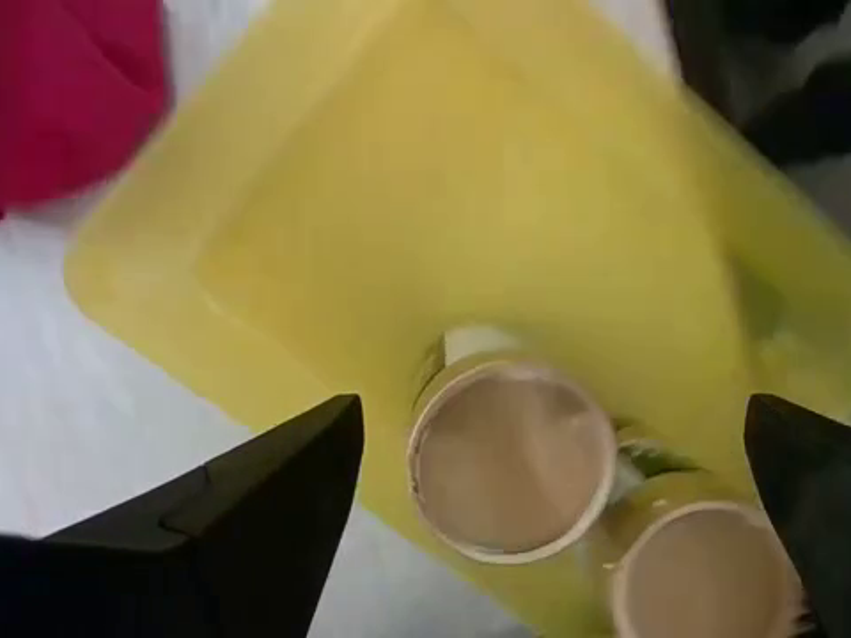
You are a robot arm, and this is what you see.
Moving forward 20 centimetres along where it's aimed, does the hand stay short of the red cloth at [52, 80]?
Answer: No
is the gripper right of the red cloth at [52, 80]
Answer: Yes
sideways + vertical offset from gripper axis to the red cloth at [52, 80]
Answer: Left 17.2 centimetres, up 6.8 centimetres
